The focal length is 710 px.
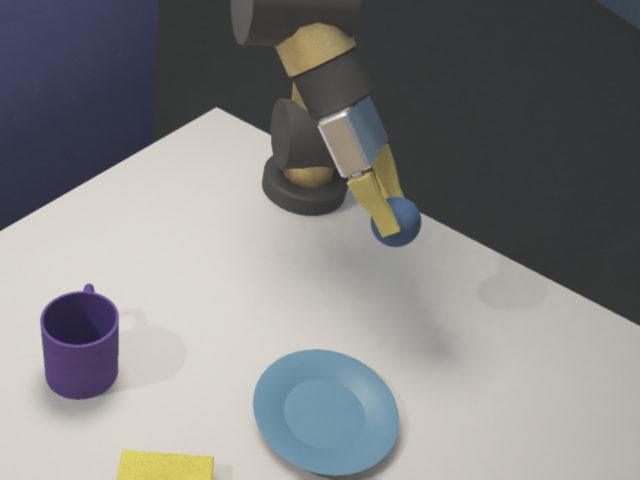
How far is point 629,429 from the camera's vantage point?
0.871 meters

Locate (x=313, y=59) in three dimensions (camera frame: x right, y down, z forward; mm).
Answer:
(-6, -180, 710)

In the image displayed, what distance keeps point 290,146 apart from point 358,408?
373 mm

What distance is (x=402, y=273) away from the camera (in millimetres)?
1006

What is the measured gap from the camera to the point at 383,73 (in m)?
3.011

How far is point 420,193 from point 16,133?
1.553m

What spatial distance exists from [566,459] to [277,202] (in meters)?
0.520

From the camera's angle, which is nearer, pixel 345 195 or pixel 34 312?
pixel 34 312

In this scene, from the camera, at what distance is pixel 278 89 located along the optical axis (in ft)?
8.999

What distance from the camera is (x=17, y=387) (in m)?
0.754

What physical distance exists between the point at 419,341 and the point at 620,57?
3.251 meters

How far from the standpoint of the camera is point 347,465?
744 millimetres

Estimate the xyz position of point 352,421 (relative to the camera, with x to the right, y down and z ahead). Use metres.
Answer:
(0.036, 0.203, 0.798)

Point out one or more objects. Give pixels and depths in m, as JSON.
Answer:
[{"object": "mug", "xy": [80, 327], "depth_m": 0.789}, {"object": "plate", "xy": [326, 412], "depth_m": 0.800}]

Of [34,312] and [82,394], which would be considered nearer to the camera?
[82,394]

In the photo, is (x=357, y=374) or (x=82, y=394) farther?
(x=357, y=374)

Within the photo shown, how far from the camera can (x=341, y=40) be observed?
2.340ft

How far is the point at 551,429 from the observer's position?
848mm
